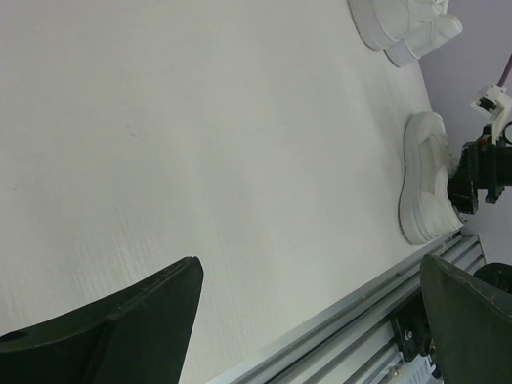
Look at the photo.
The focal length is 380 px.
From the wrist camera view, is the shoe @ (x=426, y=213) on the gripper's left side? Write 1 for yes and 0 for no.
0
